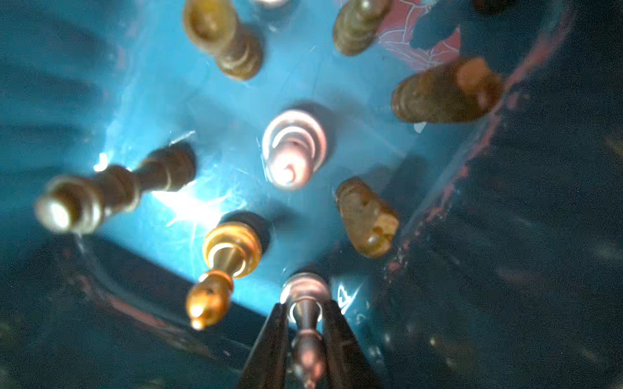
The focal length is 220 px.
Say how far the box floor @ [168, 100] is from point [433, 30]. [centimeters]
10.7 cm.
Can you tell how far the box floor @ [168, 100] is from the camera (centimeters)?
8.8 cm.
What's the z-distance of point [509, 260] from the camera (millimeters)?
69 mm.
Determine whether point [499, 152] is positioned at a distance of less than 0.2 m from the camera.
Yes.
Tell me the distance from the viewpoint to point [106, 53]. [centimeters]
7.7 cm.
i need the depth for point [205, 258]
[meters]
0.091 m.
